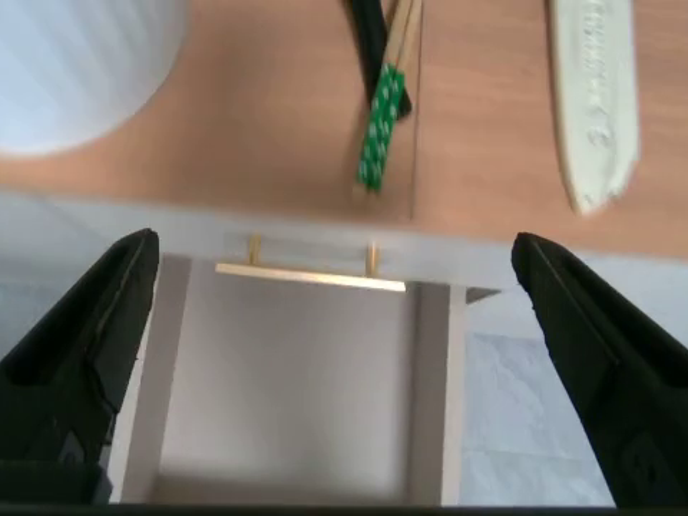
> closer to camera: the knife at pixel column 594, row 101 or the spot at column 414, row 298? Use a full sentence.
From the camera's viewpoint, the closer of the knife at pixel column 594, row 101 and the spot at column 414, row 298 is the knife at pixel column 594, row 101.
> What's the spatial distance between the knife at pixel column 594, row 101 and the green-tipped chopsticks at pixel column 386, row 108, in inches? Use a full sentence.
The straight-line distance between the knife at pixel column 594, row 101 and the green-tipped chopsticks at pixel column 386, row 108 is 4.5 in.
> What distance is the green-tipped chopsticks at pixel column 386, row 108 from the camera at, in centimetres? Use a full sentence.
From where the picture was taken, the green-tipped chopsticks at pixel column 386, row 108 is about 25.8 cm away.
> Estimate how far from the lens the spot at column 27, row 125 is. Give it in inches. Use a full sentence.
The spot at column 27, row 125 appears at a camera distance of 8.1 in.
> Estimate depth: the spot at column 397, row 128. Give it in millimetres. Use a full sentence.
Relative to the camera, the spot at column 397, row 128 sits at a depth of 264 mm.
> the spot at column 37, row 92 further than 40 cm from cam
nope
